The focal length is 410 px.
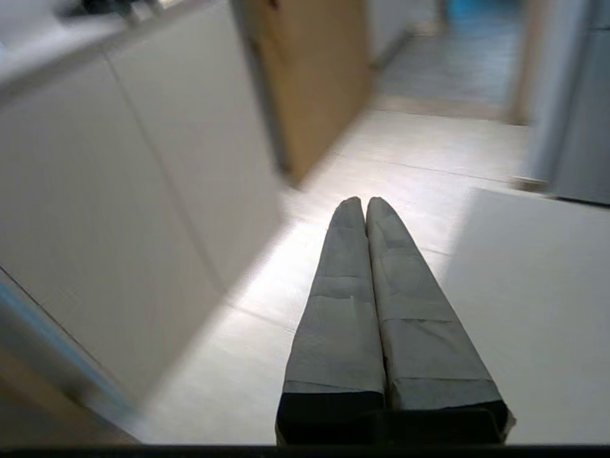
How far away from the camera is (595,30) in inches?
47.56

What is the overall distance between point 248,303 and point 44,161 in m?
1.057

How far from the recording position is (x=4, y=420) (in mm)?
1638

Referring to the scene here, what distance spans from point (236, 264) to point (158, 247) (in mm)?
478

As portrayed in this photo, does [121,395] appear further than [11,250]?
Yes

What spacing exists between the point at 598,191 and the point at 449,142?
3.320 feet

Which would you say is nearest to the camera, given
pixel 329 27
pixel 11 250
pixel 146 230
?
pixel 11 250

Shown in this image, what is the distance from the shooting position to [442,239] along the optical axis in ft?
6.518

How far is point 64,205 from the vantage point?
1177mm

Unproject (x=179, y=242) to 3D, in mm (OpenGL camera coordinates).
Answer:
(-475, -53, -1585)

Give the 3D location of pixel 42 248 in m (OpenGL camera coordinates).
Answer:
(-0.719, -0.054, -1.157)

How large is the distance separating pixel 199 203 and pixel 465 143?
64.76 inches

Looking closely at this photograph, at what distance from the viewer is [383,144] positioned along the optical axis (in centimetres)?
260.3

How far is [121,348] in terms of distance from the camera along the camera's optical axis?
4.846 ft

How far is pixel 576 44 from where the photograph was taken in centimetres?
125.1

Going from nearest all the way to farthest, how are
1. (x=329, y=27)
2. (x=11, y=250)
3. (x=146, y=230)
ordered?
(x=11, y=250) < (x=146, y=230) < (x=329, y=27)

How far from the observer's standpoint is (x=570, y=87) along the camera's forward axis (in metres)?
1.352

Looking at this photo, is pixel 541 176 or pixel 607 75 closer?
pixel 607 75

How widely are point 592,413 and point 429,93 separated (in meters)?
2.680

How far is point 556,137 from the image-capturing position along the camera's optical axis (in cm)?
154.1

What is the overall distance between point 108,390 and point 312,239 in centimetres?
111.3

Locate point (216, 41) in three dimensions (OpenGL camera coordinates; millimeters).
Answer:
(-314, 669, -1486)
